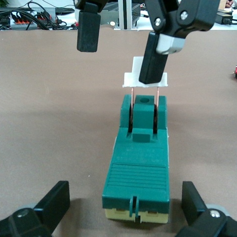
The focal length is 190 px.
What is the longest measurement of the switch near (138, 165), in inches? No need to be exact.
Roughly 4 inches.
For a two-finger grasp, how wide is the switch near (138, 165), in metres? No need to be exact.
Roughly 0.04 metres.
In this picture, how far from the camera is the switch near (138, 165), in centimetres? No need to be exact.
Roughly 14 centimetres.
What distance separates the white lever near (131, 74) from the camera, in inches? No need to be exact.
Roughly 7 inches.
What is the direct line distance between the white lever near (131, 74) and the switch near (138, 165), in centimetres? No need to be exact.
Roughly 9 centimetres.
